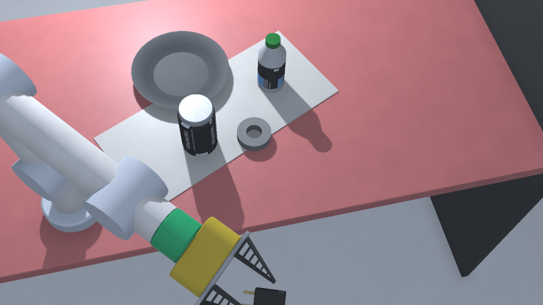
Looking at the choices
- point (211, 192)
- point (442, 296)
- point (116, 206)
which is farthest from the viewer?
point (442, 296)

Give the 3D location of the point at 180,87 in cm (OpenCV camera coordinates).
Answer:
(-19.4, -13.8, 131.5)

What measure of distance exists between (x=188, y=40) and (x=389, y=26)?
462 mm

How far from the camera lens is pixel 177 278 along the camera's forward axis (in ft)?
2.870

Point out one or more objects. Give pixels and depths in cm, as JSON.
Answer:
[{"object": "jar", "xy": [197, 124], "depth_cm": 113.6}, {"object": "bottle", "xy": [271, 64], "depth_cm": 123.5}, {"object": "plate", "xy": [179, 68], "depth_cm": 134.0}]

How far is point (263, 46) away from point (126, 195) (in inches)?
19.38

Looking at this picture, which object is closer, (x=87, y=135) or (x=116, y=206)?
(x=116, y=206)

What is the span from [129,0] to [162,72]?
113.1 centimetres

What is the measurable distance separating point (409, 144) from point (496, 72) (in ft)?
0.937

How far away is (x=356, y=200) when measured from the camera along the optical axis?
1204 millimetres

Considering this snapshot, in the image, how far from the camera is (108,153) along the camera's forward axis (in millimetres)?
1234

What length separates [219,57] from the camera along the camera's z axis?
1.342m

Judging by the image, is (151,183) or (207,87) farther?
(207,87)

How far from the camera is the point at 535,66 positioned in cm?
128.2

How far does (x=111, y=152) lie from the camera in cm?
123.5

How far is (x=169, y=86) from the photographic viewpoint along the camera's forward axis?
131.5 cm

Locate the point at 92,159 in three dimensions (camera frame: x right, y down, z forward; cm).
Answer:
(-25.6, 1.0, 88.4)

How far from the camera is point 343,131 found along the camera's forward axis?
128.1cm
